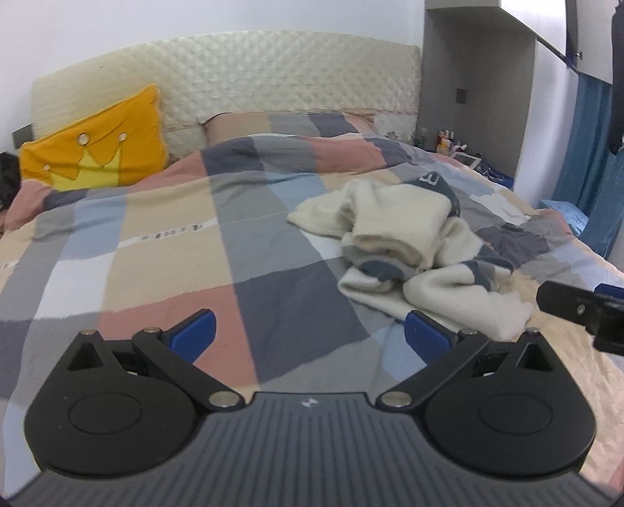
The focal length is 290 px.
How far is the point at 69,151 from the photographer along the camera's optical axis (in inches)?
30.55

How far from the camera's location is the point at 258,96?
43.26 inches

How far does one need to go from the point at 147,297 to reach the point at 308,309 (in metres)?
0.287

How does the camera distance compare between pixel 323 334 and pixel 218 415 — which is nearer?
pixel 218 415

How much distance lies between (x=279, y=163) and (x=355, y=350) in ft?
2.233

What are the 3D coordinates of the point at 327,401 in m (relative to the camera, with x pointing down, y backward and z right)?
(0.035, -0.060, 0.003)

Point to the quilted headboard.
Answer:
(253, 78)

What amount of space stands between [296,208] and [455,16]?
142.3 cm

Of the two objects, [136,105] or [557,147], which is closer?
[136,105]

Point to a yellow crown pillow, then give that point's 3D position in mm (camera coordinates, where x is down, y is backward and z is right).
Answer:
(97, 152), at (-336, -821, -775)

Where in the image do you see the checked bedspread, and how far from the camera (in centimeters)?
[164,249], 58.5 centimeters

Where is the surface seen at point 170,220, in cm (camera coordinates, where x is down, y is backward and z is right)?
(-6.6, -68.6, -35.9)

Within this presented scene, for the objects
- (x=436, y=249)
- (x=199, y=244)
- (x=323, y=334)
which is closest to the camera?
(x=323, y=334)

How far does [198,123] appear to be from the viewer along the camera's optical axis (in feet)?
3.496

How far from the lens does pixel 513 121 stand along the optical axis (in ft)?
4.031

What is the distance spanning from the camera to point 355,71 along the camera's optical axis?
116.6cm

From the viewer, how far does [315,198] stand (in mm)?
758

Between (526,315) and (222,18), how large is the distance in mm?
1413

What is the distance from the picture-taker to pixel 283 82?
1.099m

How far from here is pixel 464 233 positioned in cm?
52.3
